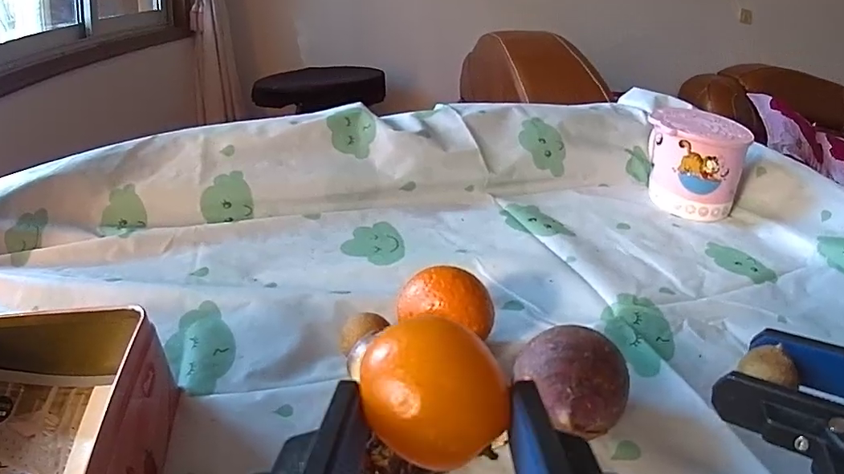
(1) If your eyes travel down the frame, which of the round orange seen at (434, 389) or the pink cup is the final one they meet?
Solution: The round orange.
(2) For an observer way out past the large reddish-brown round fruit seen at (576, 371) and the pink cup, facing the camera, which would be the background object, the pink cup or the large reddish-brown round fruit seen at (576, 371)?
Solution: The large reddish-brown round fruit.
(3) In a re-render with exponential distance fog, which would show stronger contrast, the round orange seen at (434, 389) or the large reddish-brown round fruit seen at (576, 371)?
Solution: The round orange.
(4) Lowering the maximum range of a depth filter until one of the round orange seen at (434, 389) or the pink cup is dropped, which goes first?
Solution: The pink cup.
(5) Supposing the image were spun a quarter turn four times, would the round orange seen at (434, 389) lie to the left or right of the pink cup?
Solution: Left.
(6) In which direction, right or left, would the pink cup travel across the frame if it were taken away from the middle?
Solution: Right.
